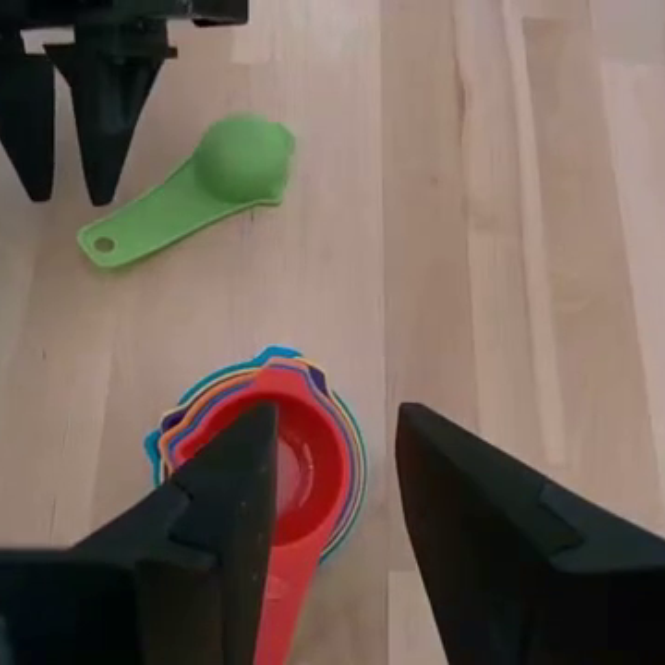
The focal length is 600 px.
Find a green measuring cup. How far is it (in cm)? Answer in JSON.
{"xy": [185, 194], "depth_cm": 33.0}
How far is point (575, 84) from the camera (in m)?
0.373
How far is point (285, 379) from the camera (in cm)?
23.0
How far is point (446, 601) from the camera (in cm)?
8.3
